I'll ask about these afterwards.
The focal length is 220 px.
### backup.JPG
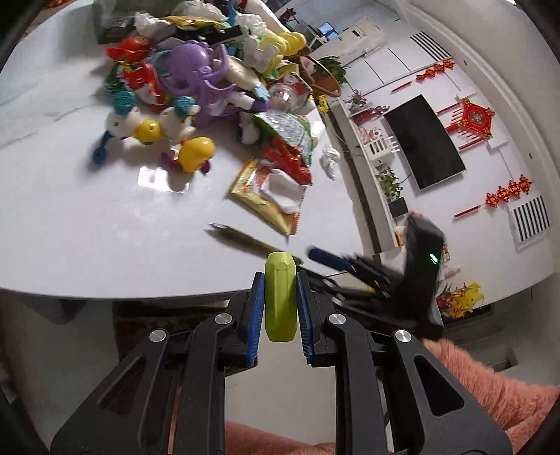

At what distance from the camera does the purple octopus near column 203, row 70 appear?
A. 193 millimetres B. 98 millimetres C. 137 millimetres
A.

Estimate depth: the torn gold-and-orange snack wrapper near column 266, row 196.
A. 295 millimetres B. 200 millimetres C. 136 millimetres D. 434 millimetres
A.

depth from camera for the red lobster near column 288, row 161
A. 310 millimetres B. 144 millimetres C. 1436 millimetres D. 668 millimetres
A.

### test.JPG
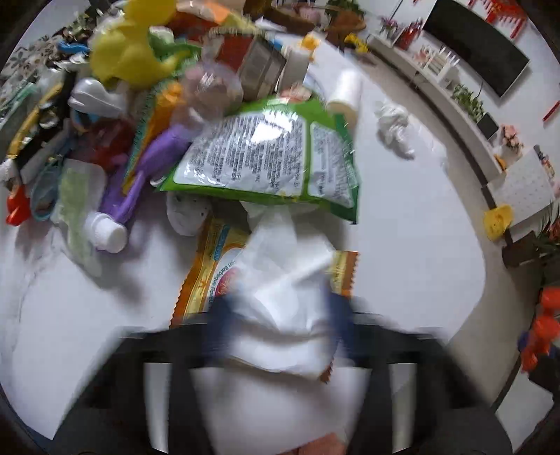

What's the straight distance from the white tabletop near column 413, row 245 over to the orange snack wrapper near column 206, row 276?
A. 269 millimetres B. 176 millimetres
B.

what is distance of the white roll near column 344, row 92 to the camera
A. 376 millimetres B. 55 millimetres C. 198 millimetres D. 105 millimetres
C.

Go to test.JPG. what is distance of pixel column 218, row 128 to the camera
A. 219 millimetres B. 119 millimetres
B.

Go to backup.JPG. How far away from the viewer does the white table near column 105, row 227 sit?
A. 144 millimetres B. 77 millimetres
A.

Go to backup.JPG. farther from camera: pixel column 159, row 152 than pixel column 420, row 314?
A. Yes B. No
A.

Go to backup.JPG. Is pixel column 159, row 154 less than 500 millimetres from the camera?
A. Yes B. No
A.

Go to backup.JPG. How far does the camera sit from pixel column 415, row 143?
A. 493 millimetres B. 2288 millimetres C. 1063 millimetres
B.

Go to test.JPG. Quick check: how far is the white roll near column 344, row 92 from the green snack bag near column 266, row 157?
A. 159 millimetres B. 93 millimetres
A.

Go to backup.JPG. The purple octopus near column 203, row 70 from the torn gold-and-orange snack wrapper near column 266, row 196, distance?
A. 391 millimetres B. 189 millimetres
B.

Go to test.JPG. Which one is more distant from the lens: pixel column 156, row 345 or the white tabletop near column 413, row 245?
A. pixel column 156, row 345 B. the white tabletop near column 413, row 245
B.

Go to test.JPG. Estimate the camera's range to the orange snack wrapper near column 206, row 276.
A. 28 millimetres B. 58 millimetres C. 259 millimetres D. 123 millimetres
D.

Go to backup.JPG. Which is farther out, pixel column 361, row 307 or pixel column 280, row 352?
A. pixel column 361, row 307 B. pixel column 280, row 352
B.

